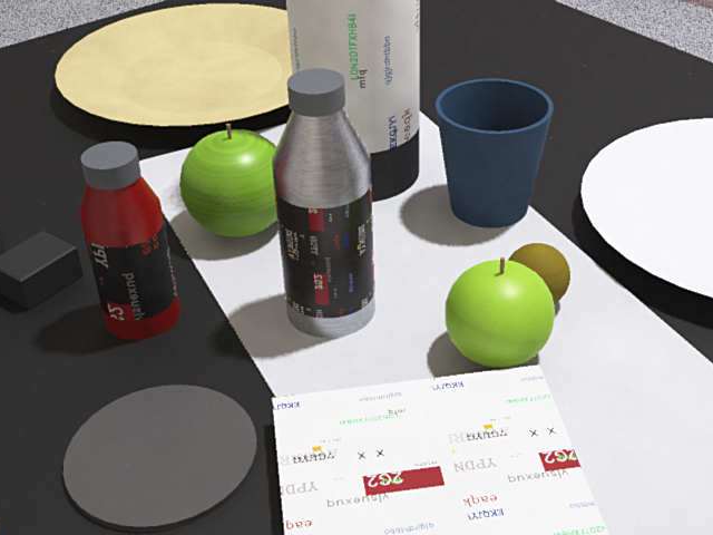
For this image, determine the depth of the bottle seen at (324, 210). Measure in millimetres. Leave out the unit.
Answer:
544
Pick the nearer of the coaster seen at (159, 458) and the surface at (388, 37).
Answer:
coaster seen at (159, 458)
Check which of the surface at (220, 311) and the surface at (426, 177) is farther from the camera.
Answer:
surface at (426, 177)
